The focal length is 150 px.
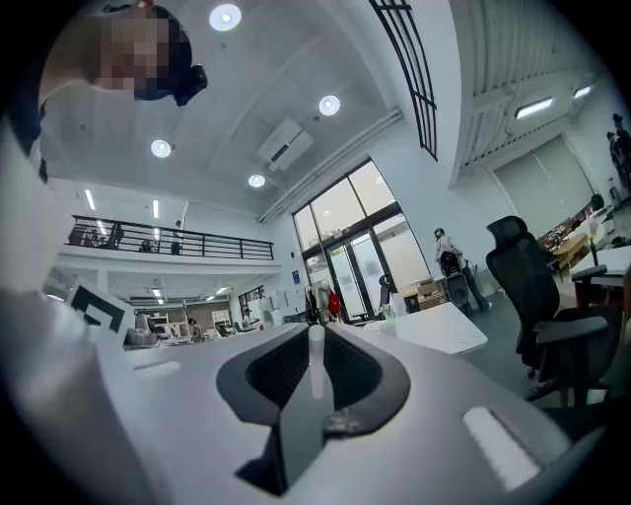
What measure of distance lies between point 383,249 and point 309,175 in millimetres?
2928

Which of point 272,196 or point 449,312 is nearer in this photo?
point 449,312

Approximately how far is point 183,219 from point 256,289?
11.813 feet

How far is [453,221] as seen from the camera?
88.40 inches

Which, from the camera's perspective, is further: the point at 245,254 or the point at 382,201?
the point at 245,254

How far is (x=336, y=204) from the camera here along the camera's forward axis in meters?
4.198

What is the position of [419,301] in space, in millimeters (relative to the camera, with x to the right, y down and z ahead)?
(1772, 878, 2221)

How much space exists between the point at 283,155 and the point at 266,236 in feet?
9.517

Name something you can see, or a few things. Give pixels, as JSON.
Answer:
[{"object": "straw", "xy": [315, 360]}]

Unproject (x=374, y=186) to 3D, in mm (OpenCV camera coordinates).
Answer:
(1447, -1627, 3495)

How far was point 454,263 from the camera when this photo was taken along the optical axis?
5.407 ft

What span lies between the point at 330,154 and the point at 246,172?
8.574 feet

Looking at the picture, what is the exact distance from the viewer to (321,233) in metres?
4.483

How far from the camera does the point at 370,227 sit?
3.589 metres

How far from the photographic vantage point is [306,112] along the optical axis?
111.65 inches

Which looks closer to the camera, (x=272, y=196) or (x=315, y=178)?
(x=315, y=178)

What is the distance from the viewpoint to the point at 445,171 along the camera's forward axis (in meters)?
2.122

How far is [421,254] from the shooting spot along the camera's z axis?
284.3 cm
